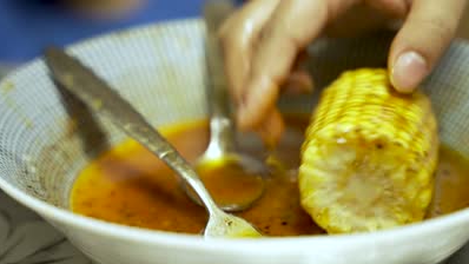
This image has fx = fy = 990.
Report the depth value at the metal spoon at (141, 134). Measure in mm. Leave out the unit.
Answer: 443
